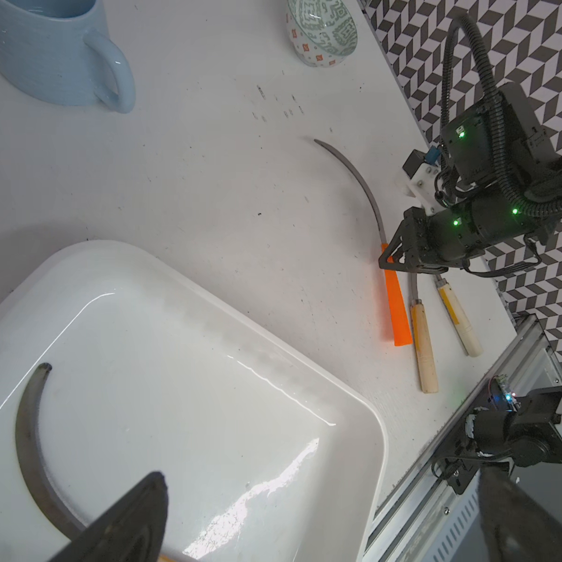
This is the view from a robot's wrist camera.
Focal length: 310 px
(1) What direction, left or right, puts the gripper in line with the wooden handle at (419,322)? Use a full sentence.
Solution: In this image, the wooden handle at (419,322) sits on the gripper's right.
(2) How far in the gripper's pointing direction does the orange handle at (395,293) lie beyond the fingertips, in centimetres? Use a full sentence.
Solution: The along-axis distance from the fingertips to the orange handle at (395,293) works out to 35.5 centimetres.
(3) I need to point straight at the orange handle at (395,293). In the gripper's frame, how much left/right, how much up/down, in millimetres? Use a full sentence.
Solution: To center the orange handle at (395,293) on the tool axis, the gripper moves 130 millimetres right and 113 millimetres down.
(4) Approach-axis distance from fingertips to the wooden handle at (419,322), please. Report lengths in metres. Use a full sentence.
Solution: Only counting the approach direction, the wooden handle at (419,322) is forward of the fingertip plane by 0.360 metres.
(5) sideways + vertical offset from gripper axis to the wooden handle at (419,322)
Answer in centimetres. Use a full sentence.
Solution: The sideways and vertical offset from the gripper's axis to the wooden handle at (419,322) is 17.5 centimetres right and 16.2 centimetres down.
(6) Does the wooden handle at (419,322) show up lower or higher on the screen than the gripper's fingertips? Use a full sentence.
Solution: In the photo, the wooden handle at (419,322) appears higher than the gripper's fingertips.
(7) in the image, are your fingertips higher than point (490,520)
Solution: Yes.
